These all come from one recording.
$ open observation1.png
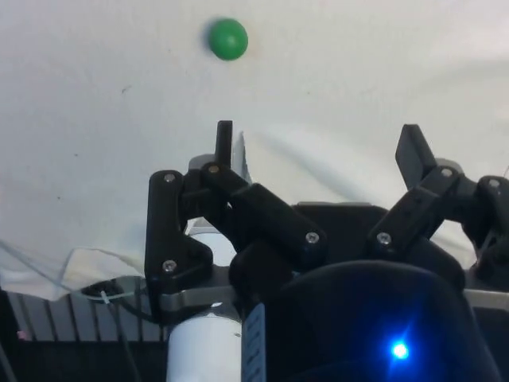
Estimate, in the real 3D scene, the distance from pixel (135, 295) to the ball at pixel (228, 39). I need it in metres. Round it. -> 0.50 meters.
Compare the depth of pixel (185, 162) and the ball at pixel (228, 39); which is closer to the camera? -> The ball at pixel (228, 39).
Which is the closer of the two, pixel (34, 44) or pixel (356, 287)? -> Pixel (356, 287).
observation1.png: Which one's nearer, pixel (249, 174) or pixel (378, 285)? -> Pixel (378, 285).
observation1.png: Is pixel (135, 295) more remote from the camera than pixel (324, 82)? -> Yes.
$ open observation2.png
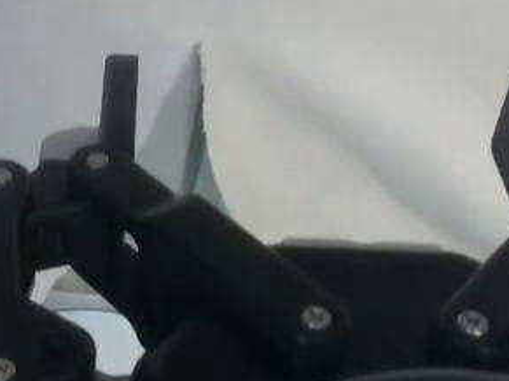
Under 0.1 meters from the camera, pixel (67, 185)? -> No.
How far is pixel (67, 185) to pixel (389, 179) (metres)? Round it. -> 0.42 meters.
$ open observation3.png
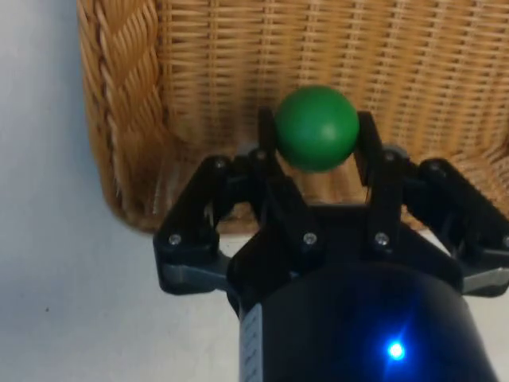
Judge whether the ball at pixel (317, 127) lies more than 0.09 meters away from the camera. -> Yes.
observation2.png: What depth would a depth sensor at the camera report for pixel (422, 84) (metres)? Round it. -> 0.55 meters.
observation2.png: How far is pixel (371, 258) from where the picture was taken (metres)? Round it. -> 0.16 meters.
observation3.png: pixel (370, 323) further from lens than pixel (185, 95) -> No.
